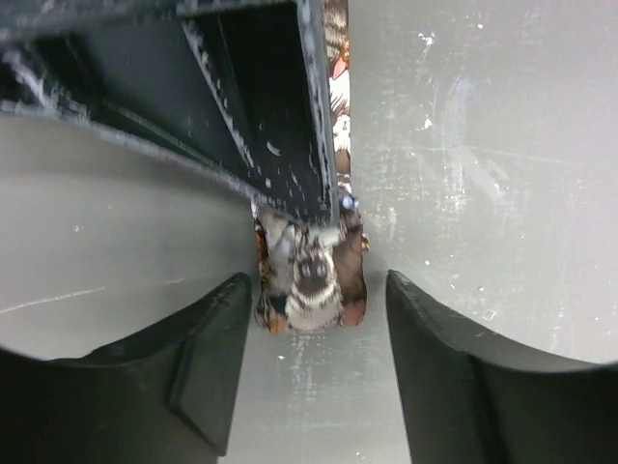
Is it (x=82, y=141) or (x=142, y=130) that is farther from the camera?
(x=82, y=141)

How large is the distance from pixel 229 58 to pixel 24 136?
101mm

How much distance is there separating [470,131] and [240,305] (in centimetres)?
10.7

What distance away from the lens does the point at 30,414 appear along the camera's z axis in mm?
42

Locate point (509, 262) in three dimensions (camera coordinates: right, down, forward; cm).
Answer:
(8.1, 1.2, 15.5)

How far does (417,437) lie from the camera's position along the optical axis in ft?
0.327

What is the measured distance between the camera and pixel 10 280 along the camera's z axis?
0.147 metres

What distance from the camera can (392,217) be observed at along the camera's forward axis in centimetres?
14.9

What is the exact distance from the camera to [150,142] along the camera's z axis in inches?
3.74

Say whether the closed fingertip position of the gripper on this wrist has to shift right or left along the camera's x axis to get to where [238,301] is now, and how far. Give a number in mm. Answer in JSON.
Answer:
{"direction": "left", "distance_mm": 26}

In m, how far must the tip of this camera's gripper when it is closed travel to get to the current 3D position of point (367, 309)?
0.026

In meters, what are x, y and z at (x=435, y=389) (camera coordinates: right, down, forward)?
(0.027, 0.035, 0.084)

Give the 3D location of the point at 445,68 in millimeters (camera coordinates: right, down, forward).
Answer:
(48, -60, 137)

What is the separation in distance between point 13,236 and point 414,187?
156 millimetres

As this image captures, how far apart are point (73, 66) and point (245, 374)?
12.6 centimetres

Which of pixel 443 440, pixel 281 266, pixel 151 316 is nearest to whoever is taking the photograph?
pixel 443 440

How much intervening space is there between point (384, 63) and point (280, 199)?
6.6 centimetres

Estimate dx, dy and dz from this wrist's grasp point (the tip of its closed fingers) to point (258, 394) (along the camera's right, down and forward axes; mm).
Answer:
(-25, 51, 13)

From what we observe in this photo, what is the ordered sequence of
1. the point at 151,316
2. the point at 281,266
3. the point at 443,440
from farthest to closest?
the point at 151,316 → the point at 281,266 → the point at 443,440

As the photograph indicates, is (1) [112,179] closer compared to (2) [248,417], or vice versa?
(1) [112,179]

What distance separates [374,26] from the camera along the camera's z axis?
0.437 feet

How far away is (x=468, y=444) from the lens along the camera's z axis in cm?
6.8

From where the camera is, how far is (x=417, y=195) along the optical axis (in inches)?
5.79

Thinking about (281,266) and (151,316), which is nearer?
(281,266)

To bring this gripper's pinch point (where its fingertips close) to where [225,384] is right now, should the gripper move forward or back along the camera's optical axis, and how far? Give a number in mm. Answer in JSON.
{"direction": "back", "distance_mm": 39}

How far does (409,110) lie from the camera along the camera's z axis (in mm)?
140

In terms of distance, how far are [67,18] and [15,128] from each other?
0.095 metres
